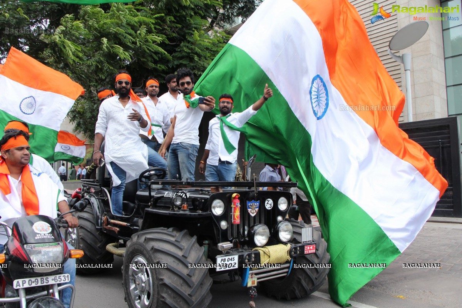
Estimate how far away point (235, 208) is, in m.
3.896
